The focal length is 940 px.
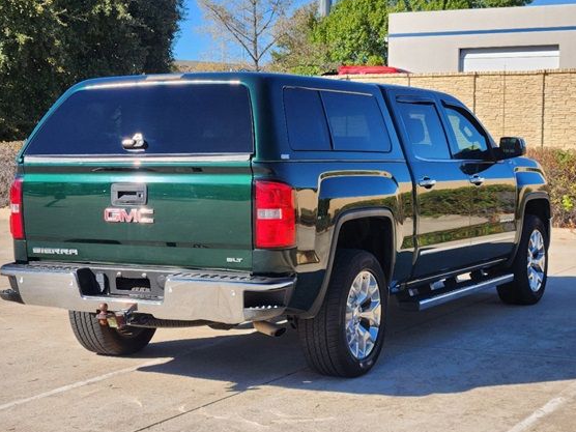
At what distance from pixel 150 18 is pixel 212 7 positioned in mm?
22106

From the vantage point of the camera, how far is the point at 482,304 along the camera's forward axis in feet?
31.4

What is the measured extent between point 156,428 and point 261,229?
1.31 meters

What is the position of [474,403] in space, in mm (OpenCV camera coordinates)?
(1167, 1171, 5882)

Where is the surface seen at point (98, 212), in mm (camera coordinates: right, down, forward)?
(-1228, -20, 6099)

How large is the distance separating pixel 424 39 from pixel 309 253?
35.9 meters

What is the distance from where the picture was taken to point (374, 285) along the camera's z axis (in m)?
6.69

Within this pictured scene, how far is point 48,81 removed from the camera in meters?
24.9

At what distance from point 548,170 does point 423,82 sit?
32.0ft

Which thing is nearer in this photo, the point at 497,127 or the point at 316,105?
the point at 316,105

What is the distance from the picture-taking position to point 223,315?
559cm

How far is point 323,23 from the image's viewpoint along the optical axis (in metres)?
68.0

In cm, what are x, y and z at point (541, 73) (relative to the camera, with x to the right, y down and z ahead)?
(636, -359, 2366)

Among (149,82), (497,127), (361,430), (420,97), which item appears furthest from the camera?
(497,127)

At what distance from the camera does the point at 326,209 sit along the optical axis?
6061mm

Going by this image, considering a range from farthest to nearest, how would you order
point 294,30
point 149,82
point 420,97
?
point 294,30 > point 420,97 > point 149,82

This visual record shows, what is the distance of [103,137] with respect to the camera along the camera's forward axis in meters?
6.32

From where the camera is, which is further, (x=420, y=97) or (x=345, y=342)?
(x=420, y=97)

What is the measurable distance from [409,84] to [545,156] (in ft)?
28.2

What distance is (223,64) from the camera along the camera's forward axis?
51.5 m

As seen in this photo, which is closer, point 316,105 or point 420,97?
point 316,105

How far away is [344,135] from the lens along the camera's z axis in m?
6.69

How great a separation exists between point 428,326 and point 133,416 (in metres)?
3.50
